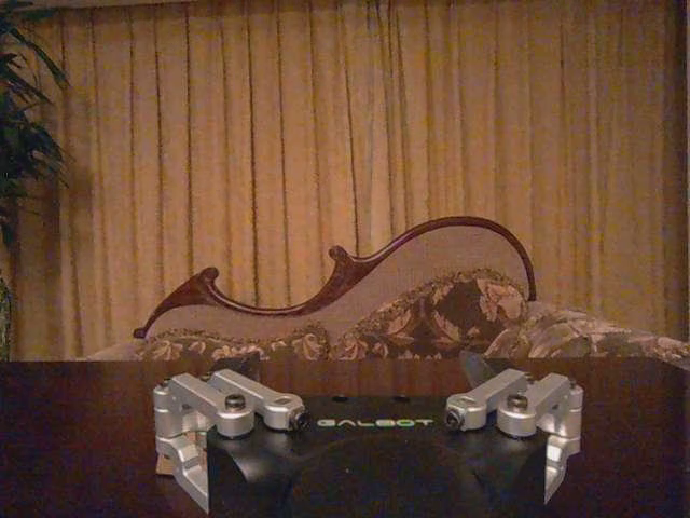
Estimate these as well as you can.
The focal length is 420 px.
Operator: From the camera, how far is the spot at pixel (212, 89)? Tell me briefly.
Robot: Maybe 2.29 metres.
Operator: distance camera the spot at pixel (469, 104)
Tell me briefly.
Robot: 2.23 metres.
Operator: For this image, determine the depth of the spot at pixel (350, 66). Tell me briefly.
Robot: Roughly 2.25 metres from the viewpoint.
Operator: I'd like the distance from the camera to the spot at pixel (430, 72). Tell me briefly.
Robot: Close to 2.24 metres.
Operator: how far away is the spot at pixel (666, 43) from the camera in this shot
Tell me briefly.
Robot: About 2.19 metres from the camera.
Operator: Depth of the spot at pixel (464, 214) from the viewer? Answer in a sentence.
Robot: I'd say 2.26 metres.
